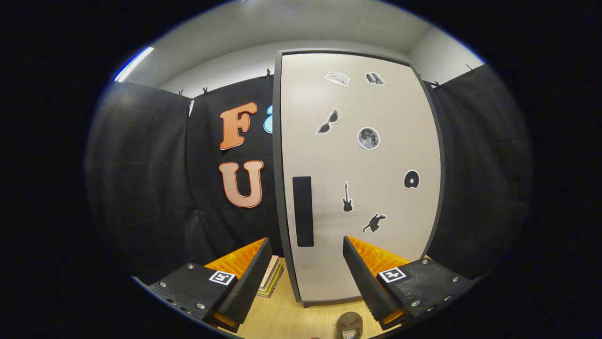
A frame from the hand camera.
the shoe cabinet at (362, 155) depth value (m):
0.271
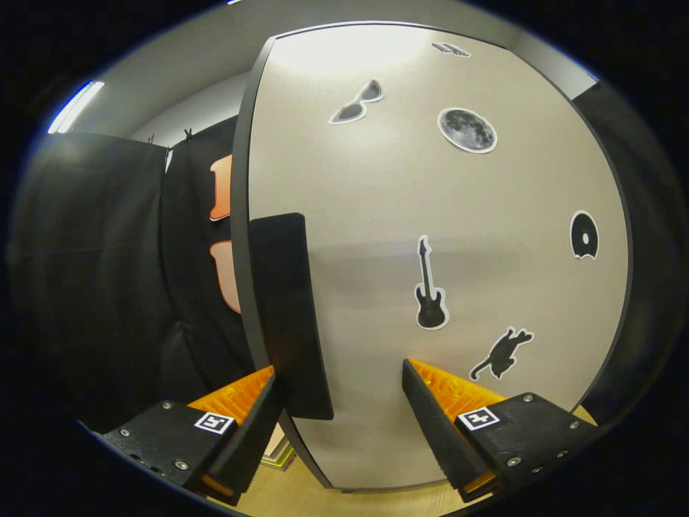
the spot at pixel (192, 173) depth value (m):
0.683
